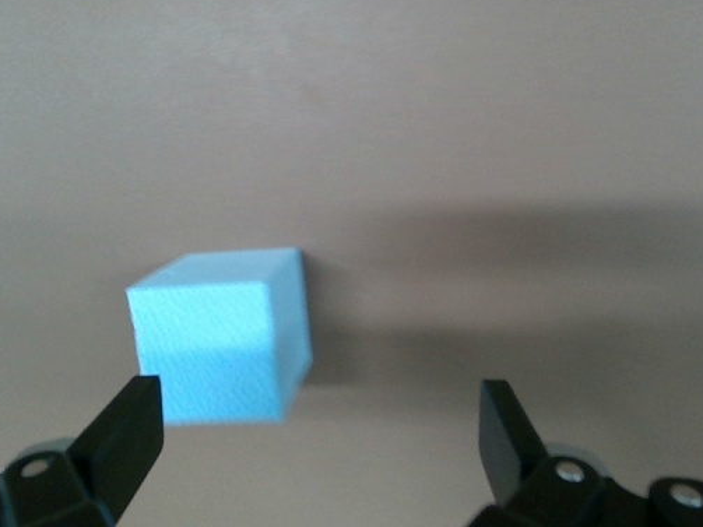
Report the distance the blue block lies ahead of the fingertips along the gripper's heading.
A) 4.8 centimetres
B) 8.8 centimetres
A)

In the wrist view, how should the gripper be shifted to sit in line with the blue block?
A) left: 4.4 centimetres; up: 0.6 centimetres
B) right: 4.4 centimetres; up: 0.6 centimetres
A)

